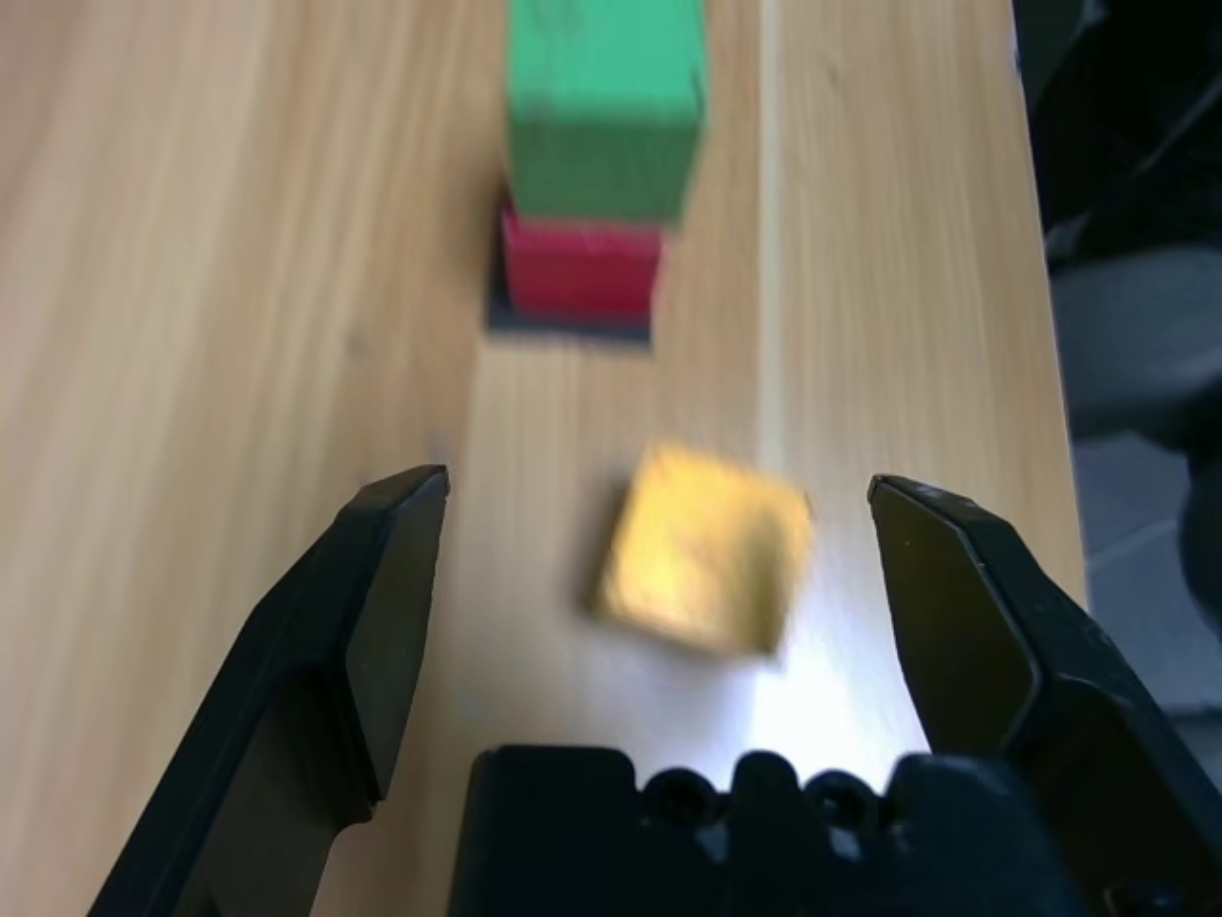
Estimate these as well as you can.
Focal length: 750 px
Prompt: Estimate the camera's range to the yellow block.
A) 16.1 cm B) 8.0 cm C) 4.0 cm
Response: A

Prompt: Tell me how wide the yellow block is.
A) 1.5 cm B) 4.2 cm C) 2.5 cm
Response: B

